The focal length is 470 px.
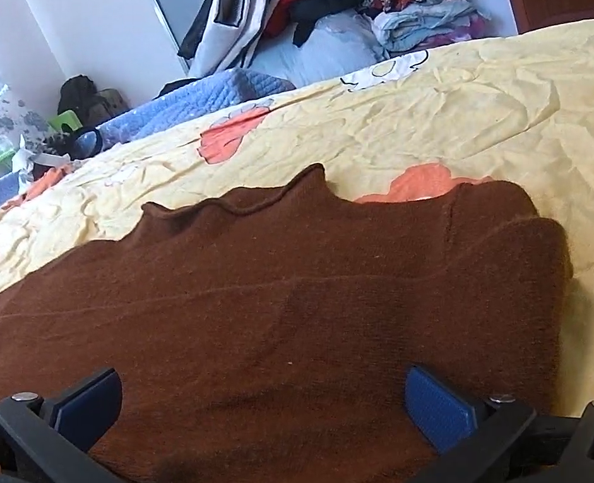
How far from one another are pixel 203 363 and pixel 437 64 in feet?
1.30

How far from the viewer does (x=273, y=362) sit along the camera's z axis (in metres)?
0.17

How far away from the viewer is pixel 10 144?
2.09 meters

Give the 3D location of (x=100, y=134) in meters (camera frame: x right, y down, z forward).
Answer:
(-0.463, -0.259, 1.032)

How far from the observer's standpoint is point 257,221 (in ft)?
0.94

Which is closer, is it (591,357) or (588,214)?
(591,357)

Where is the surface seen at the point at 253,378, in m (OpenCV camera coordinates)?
(-0.016, 0.051, 0.169)

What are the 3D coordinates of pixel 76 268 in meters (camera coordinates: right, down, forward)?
(-0.175, 0.020, 0.344)

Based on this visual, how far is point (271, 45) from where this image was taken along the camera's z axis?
178.2 cm

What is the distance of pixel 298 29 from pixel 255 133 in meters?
1.48

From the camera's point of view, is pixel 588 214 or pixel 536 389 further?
pixel 588 214

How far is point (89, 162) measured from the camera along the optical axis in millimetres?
757

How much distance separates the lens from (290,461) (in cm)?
13.2

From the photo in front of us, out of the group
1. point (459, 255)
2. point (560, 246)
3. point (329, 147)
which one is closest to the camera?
point (560, 246)

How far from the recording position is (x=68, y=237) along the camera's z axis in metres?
0.44

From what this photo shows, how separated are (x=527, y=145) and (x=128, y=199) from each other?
1.220ft

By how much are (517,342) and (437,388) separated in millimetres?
37

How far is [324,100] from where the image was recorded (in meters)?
0.48

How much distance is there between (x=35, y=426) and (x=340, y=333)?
11.6 centimetres

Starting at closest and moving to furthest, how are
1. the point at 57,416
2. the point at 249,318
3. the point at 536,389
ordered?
the point at 57,416
the point at 536,389
the point at 249,318

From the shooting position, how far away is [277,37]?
5.816 ft

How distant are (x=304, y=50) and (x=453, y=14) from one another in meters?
0.64

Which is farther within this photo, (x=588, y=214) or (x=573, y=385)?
(x=588, y=214)
